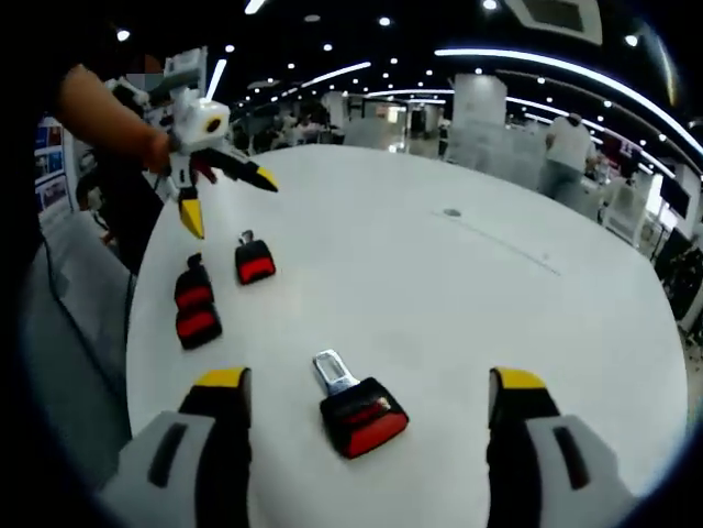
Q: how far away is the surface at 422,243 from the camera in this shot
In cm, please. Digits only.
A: 35.6
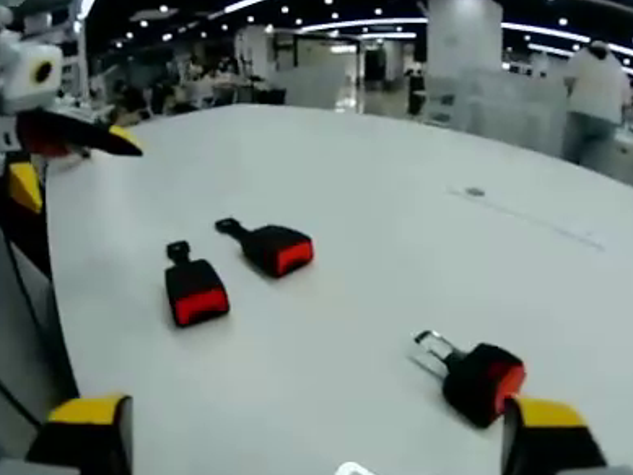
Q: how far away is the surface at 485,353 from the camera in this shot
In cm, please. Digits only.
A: 20.3
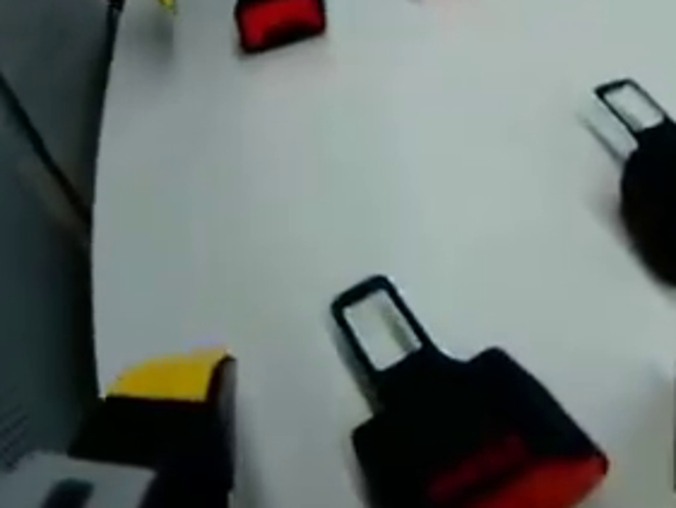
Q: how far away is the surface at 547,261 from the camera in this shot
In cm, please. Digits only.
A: 15.6
